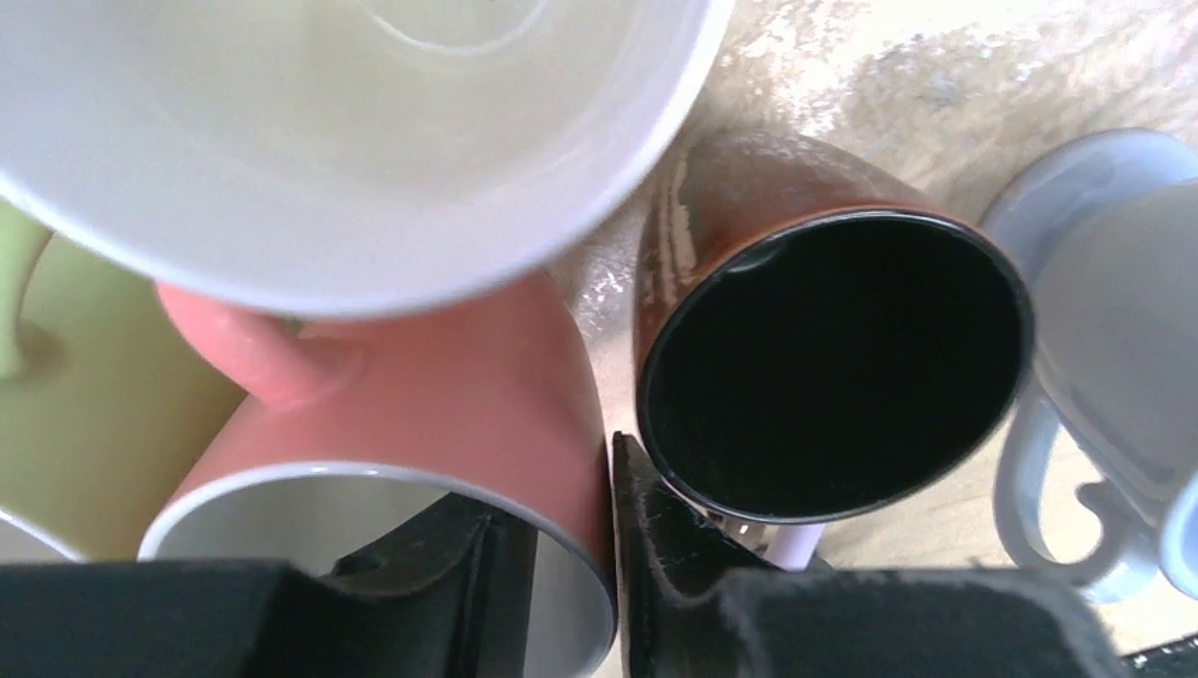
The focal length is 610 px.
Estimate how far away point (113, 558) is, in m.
0.101
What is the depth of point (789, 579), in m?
0.033
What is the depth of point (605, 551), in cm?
10.7
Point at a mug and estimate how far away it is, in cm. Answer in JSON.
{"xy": [834, 328], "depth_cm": 14.8}
